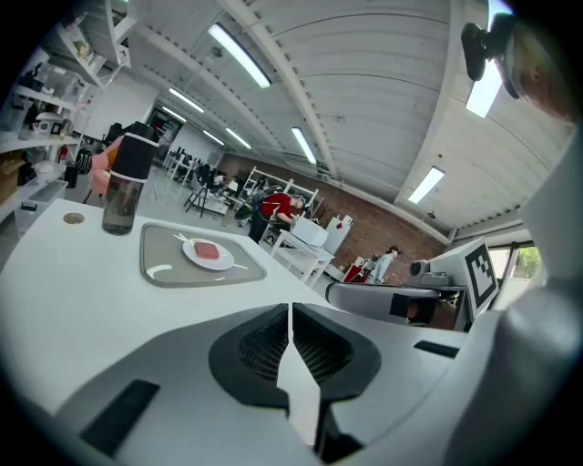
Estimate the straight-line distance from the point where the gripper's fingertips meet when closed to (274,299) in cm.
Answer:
30.6

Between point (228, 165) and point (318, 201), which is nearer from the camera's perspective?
point (318, 201)

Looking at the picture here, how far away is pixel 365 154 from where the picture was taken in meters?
2.532

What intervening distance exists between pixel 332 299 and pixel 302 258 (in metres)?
1.713

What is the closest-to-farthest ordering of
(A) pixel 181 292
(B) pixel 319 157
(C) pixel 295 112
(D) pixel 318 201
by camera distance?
(A) pixel 181 292 → (C) pixel 295 112 → (B) pixel 319 157 → (D) pixel 318 201

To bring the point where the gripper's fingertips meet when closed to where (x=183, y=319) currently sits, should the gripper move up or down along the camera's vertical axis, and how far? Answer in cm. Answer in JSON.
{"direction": "down", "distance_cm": 8.8}

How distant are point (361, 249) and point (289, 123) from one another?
3.842m

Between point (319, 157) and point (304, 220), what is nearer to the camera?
point (304, 220)

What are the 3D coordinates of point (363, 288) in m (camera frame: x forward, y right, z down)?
(0.118, 0.069, 0.051)

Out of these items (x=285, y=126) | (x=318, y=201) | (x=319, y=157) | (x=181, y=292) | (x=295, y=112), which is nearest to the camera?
(x=181, y=292)

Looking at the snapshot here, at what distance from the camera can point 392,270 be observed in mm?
3189

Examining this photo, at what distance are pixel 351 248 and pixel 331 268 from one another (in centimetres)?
81.0

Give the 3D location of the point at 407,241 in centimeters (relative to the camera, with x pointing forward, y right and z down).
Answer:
(312.6, 317.5, 20.0)

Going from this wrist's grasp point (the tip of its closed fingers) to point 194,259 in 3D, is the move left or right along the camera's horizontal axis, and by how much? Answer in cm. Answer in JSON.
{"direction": "left", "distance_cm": 26.7}

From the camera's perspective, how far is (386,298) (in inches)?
4.14

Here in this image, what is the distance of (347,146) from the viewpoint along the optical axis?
262.8cm

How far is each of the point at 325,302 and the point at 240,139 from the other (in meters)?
5.631

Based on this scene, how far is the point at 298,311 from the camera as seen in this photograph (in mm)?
84

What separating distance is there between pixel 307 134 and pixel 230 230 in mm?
2991

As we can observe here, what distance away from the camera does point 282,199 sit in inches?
74.05

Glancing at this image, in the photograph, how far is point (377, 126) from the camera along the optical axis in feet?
5.453

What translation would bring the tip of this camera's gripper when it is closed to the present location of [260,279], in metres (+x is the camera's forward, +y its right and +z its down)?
(0.322, -0.108, 0.096)

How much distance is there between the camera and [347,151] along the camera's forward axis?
2818 mm

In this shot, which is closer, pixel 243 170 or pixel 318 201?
pixel 318 201

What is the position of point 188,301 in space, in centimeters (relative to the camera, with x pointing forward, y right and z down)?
(20.9, -19.5, 12.7)

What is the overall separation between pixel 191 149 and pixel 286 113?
426.9 centimetres

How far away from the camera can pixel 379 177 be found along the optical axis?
297.3cm
